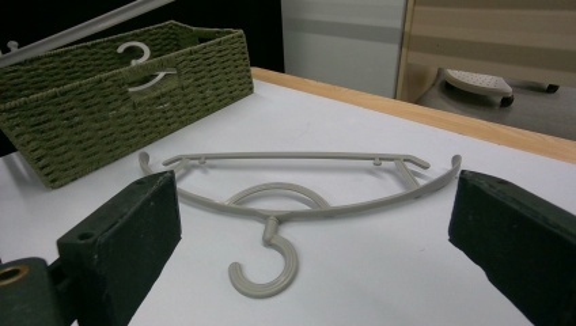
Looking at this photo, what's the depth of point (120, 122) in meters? About 0.429 metres
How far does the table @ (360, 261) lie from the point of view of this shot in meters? About 0.270 metres
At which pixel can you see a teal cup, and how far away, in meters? Not in view
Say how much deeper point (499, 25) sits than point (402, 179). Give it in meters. About 0.781 metres
